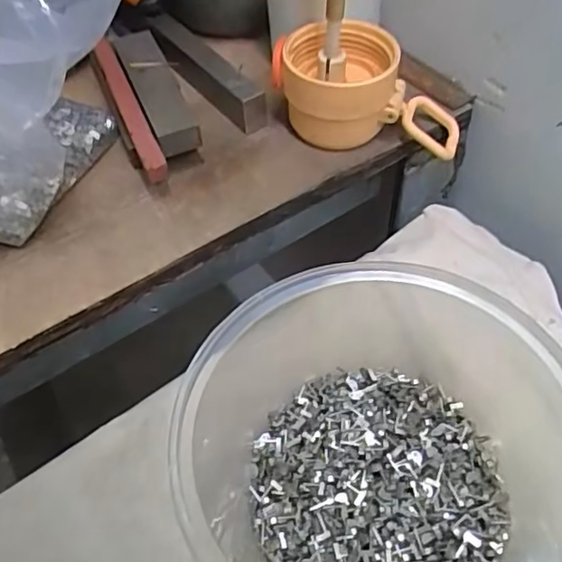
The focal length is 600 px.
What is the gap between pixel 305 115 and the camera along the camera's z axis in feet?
1.10

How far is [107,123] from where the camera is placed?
0.36 m

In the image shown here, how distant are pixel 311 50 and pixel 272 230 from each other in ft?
0.36

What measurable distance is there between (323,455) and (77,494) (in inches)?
4.39

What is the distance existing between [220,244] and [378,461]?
5.61 inches

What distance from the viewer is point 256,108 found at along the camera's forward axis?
0.37 metres

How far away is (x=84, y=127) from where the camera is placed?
1.143ft

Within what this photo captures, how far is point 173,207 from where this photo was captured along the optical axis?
1.091ft

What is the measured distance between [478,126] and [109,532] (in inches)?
12.13

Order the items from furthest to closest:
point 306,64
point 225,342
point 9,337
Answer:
point 306,64 > point 9,337 > point 225,342

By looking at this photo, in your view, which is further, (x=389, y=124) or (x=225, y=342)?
(x=389, y=124)

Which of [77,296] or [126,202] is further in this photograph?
[126,202]

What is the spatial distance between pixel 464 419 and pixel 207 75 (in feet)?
0.81

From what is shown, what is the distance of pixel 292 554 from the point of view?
24.1 centimetres

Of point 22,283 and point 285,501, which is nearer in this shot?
point 285,501

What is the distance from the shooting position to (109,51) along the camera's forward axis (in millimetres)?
377

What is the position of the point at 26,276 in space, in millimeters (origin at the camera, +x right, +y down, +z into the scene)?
(-130, -2, 305)

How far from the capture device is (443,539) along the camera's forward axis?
8.85 inches

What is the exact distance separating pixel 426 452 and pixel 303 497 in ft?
0.18

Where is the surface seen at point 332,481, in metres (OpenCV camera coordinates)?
(0.021, 0.081, 0.241)

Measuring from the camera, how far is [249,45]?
0.43 metres

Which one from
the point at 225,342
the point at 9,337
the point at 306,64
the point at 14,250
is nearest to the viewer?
the point at 225,342

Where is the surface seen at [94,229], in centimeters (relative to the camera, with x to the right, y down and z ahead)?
(-10.1, -2.8, 32.3)
